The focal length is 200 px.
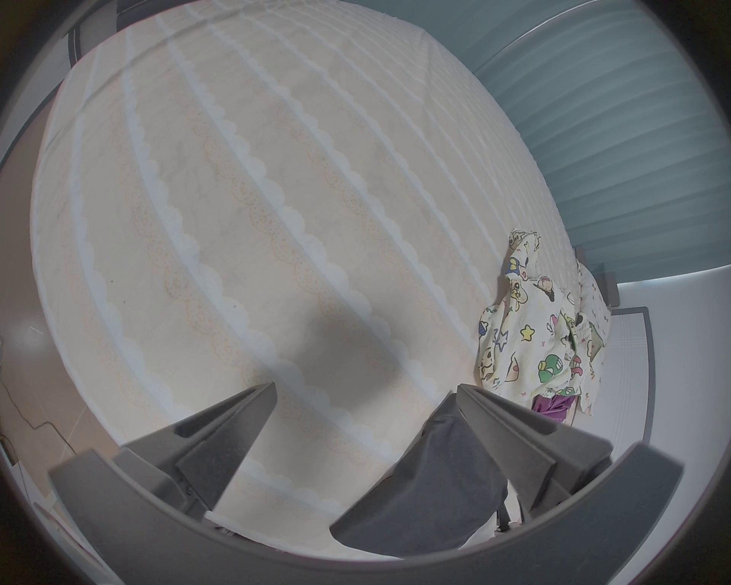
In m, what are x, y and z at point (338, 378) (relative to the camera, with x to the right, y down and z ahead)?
(-0.020, 0.067, 0.147)

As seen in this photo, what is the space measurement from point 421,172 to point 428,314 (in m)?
0.17

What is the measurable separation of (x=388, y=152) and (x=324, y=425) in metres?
0.28

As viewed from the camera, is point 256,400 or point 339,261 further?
point 339,261

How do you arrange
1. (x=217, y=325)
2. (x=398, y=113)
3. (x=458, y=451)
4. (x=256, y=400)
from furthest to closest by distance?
1. (x=398, y=113)
2. (x=458, y=451)
3. (x=217, y=325)
4. (x=256, y=400)

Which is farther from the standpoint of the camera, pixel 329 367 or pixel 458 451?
pixel 458 451

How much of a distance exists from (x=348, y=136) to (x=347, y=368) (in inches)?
9.00

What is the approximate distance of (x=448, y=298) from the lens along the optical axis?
21.2 centimetres

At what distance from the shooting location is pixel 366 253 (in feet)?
0.56

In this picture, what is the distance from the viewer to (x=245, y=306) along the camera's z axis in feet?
0.41

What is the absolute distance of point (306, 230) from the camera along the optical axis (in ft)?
0.49

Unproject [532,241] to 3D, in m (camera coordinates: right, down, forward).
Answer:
(0.302, -0.092, 0.282)

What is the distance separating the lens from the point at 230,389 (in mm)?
111

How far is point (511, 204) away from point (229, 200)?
488 millimetres

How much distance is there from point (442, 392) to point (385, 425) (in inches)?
3.01

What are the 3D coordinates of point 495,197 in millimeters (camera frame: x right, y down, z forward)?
(248, -180, 308)

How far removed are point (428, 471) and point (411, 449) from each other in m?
0.04

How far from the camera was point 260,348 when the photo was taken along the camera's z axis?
125 millimetres

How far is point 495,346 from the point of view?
0.680 ft

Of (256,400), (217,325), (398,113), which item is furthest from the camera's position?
(398,113)

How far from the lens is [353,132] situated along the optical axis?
18.1 cm

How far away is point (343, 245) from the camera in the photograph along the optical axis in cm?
16.2

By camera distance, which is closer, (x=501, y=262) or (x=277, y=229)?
(x=277, y=229)
